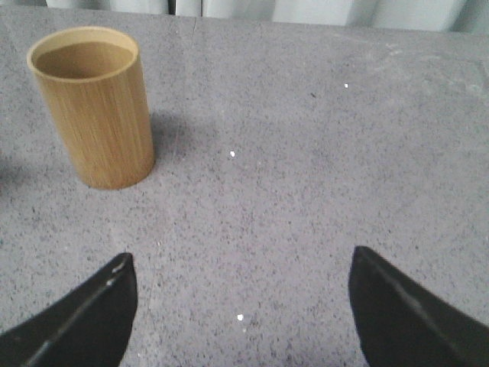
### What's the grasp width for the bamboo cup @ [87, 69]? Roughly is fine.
roughly 77mm

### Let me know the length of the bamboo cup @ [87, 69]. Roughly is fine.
roughly 144mm

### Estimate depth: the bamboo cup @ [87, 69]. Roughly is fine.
roughly 334mm

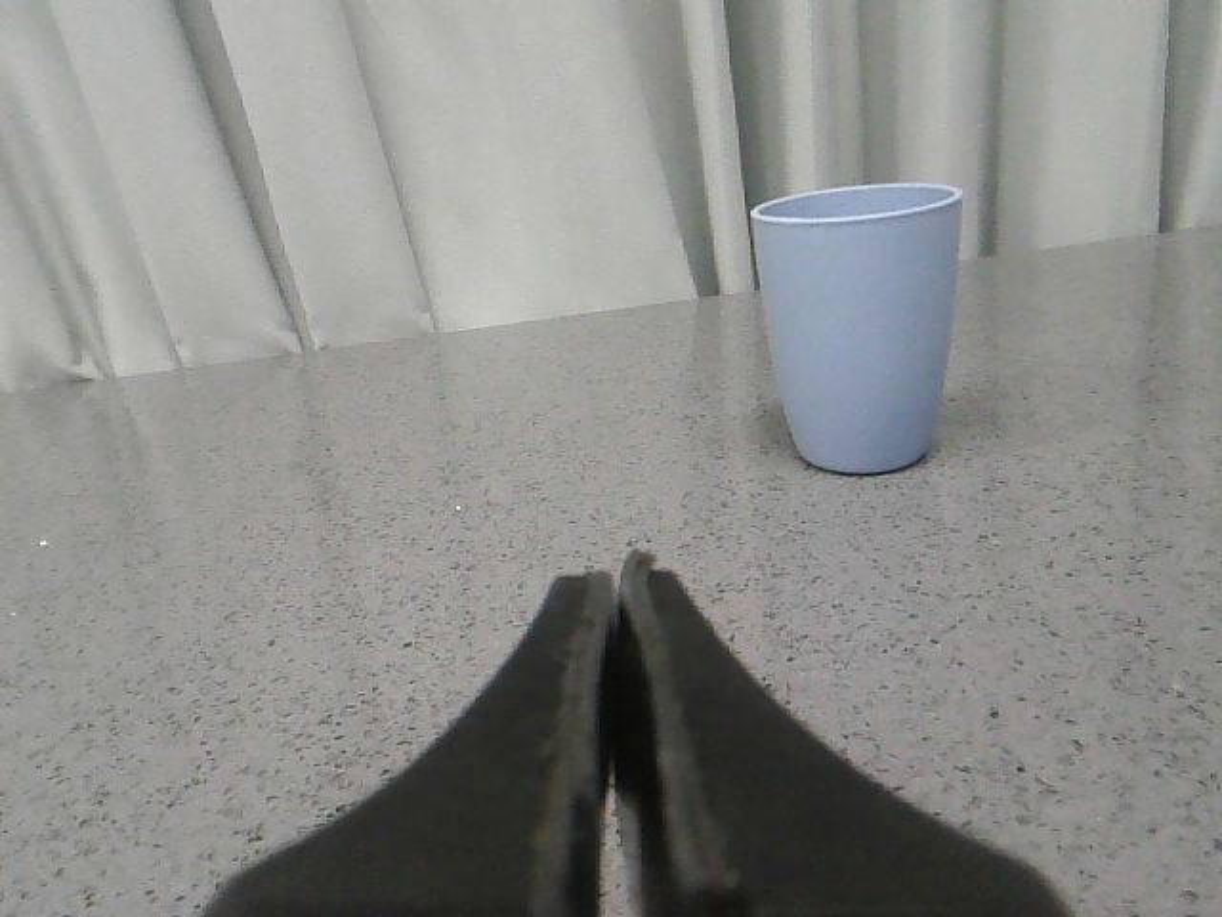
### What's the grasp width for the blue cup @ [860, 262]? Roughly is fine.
roughly 68mm

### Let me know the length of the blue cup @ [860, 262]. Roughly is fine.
roughly 121mm

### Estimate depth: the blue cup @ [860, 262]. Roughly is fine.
roughly 334mm

